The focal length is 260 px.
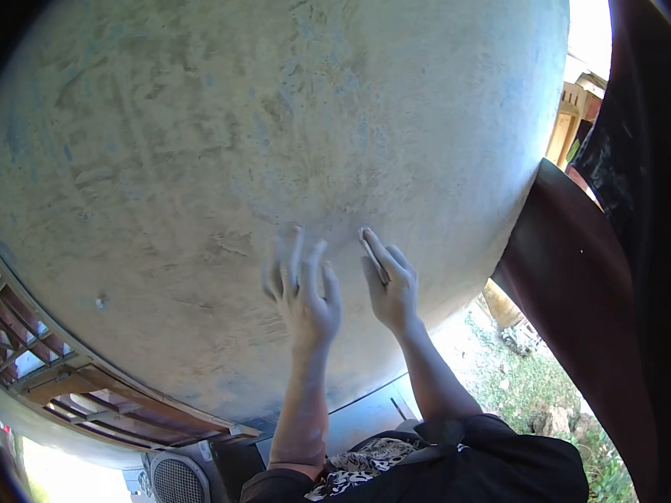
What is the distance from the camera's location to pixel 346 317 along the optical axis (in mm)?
568

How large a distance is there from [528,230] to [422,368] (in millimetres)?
665

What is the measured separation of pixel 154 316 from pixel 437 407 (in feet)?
1.534

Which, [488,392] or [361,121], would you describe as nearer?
[361,121]

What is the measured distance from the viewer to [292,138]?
25.7 cm

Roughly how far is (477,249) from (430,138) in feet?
1.506

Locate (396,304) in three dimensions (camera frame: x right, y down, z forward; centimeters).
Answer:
(8.9, 7.7, 36.1)

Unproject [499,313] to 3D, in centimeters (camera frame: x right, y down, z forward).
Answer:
(165.2, 62.0, 217.9)

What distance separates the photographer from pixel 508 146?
42.3 cm

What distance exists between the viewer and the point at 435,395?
1.113 feet

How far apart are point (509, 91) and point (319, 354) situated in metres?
0.565

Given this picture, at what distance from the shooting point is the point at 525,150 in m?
0.456

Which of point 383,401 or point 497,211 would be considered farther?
point 383,401

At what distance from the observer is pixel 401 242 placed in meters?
0.470

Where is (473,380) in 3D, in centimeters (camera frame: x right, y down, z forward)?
(123.4, 116.5, 187.6)

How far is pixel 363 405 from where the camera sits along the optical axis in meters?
1.297

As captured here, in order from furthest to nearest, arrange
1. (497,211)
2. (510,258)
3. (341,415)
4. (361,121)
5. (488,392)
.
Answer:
1. (488,392)
2. (341,415)
3. (510,258)
4. (497,211)
5. (361,121)

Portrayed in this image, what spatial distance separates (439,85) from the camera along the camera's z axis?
279mm

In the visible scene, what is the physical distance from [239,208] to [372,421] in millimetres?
1439

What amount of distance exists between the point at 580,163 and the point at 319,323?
76.2 cm

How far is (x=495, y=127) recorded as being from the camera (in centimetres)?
37.4

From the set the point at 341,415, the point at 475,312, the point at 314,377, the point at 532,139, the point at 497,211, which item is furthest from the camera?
the point at 475,312

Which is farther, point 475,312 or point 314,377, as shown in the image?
point 475,312
